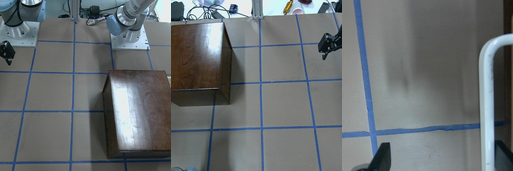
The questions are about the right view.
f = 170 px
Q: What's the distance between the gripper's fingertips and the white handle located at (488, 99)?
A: 63 millimetres
